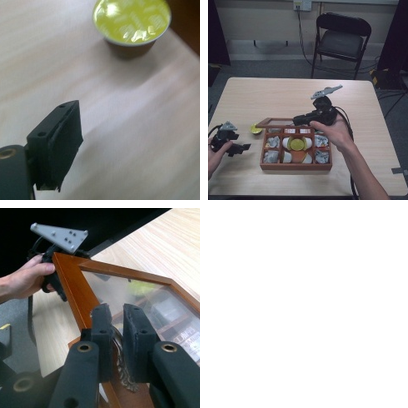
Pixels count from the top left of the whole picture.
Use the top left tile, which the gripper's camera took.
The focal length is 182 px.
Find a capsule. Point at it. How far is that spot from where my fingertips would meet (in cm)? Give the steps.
Where the fingertips would meet: pixel (140, 112), depth: about 11.4 cm
Capsule: pixel (132, 21), depth: about 12.5 cm
Ahead = object depth - fingertip depth = 12.5 - 11.4 = 1.1 cm
Right of the fingertips: about -0.5 cm
Down from the fingertips: about -6.2 cm
Total distance = sqrt(ahead^2 + right^2 + down^2) = sqrt(1.1^2 + (-0.5)^2 + (-6.2)^2) = 6.3 cm
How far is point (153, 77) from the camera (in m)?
0.15
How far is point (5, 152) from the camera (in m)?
0.06
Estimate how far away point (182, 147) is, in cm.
13.3
